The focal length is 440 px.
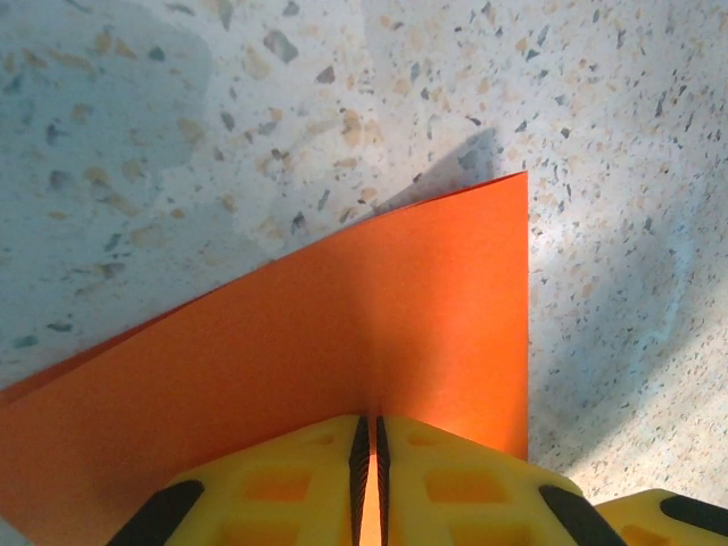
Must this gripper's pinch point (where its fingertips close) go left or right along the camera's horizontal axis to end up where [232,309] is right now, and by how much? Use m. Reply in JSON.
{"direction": "left", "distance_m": 0.022}

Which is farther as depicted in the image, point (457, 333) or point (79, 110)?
point (457, 333)

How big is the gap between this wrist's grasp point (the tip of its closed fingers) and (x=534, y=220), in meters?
0.059

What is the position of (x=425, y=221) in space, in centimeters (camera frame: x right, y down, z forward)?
(1.1, -0.9, 8.2)

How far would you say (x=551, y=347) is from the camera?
11.9 centimetres

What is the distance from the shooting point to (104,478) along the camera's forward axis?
6.8cm

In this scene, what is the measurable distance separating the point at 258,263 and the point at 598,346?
4.28 inches

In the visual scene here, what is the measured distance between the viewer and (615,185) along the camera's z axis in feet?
0.361

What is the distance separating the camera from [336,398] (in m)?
0.085

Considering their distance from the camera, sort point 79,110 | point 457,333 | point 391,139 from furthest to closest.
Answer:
1. point 457,333
2. point 391,139
3. point 79,110

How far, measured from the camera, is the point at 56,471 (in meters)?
0.064

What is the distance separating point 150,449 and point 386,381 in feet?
0.143

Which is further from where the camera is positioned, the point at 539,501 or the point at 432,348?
the point at 432,348

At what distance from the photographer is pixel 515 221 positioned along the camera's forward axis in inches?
3.67

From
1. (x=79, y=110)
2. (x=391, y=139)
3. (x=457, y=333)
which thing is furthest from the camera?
(x=457, y=333)

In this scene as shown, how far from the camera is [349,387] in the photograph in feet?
0.281

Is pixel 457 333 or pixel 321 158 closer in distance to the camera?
pixel 321 158

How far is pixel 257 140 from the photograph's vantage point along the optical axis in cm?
6.4

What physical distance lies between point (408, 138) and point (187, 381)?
54 mm

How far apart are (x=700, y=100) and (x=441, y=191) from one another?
87 millimetres

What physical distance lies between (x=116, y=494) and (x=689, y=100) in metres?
0.155

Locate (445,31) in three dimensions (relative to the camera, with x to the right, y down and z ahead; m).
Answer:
(0.014, -0.040, 0.073)

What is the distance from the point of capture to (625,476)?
0.175 metres

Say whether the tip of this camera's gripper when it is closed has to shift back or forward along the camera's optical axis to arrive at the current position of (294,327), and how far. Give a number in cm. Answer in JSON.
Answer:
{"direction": "back", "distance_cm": 1.8}

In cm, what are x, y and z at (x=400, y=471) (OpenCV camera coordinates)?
(0.5, 3.0, 6.5)

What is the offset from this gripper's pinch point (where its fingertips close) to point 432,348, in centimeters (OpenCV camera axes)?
(1.3, -1.8, 0.0)
